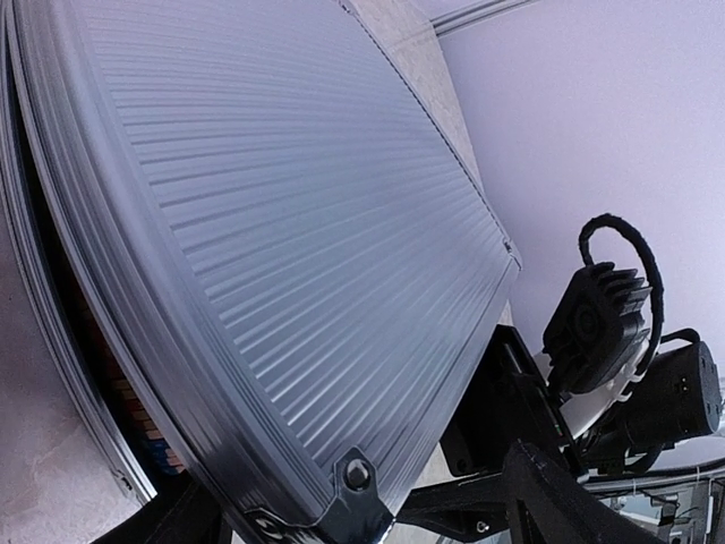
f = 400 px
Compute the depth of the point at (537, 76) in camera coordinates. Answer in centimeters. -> roughly 65.5 cm
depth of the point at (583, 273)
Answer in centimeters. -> roughly 13.7 cm
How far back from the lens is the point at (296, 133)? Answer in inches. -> roughly 4.9 in
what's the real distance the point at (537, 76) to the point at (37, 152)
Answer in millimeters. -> roughly 796 mm
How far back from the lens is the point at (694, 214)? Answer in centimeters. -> roughly 53.3 cm
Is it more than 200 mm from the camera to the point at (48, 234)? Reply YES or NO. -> NO
